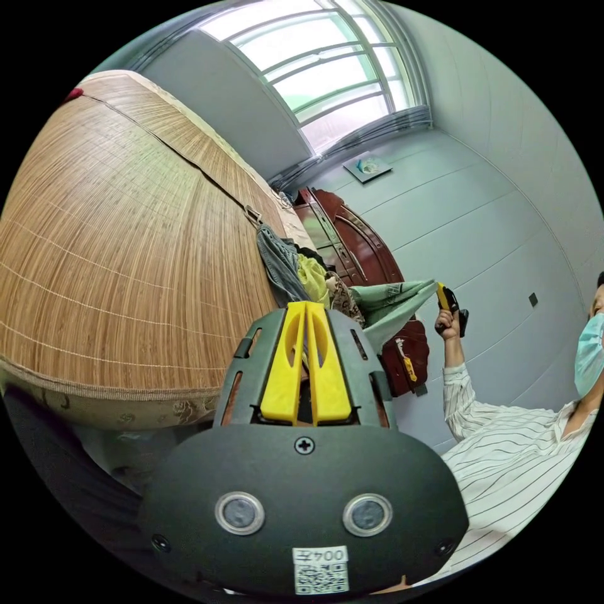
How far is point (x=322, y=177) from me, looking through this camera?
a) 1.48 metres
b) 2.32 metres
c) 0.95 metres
b
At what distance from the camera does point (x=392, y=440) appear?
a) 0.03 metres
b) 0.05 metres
b
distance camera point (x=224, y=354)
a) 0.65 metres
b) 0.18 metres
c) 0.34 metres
c
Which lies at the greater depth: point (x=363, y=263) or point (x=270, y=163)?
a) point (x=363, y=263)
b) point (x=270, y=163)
b
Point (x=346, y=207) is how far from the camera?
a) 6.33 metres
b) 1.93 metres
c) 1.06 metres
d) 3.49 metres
b
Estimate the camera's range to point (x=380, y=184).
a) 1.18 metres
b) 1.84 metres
b
